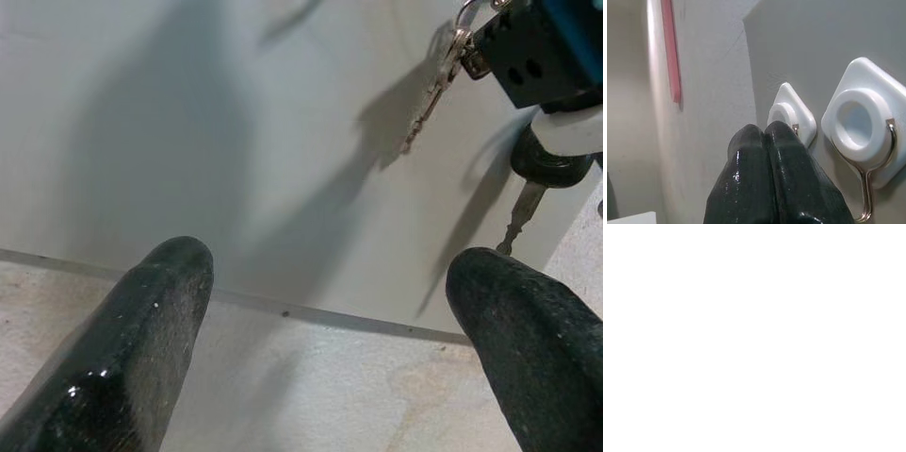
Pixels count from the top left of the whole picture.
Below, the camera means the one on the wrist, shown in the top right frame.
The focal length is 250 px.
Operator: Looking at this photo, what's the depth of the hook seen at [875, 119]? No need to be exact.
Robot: Approx. 9 cm
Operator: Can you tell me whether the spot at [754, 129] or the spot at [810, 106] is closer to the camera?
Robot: The spot at [754, 129]
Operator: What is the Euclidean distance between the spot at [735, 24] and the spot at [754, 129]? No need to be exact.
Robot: Approx. 16 cm
